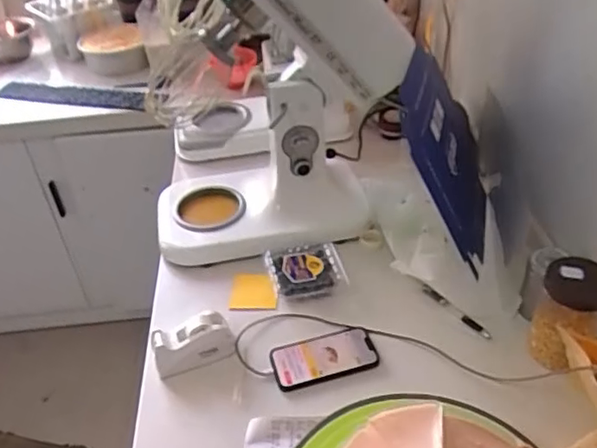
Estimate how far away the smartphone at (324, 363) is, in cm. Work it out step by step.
Edge pixels: (273, 372), (373, 343)
Physical size across the view ≈ 15.0 cm
Apparent size = sqrt((373 - 273)^2 + (372 - 343)^2) = 104 px
Focal length ≈ 580 px
Depth = focal length * physical size / apparent size = 580 * 15.0 / 104 = 83.7 cm
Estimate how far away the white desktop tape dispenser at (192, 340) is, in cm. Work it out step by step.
Edge pixels: (154, 359), (231, 330)
Physical size across the view ≈ 11.8 cm
Apparent size = sqrt((231 - 154)^2 + (359 - 330)^2) = 82 px
Depth = focal length * physical size / apparent size = 580 * 11.8 / 82 = 83.5 cm
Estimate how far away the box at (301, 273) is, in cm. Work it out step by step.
Edge pixels: (269, 277), (343, 265)
Physical size across the view ≈ 12.2 cm
Apparent size = sqrt((343 - 269)^2 + (277 - 265)^2) = 75 px
Depth = focal length * physical size / apparent size = 580 * 12.2 / 75 = 94.3 cm
